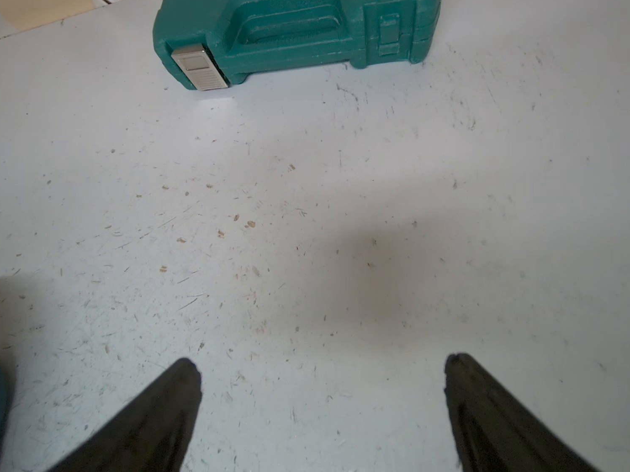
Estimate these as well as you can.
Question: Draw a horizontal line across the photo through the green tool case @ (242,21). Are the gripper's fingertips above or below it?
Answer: Below.

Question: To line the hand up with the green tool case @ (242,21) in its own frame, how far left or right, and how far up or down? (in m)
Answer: 0.075 metres left, 0.120 metres up.

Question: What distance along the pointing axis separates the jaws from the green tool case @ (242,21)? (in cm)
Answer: About 23.8 centimetres.

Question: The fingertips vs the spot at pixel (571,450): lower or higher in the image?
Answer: Higher.

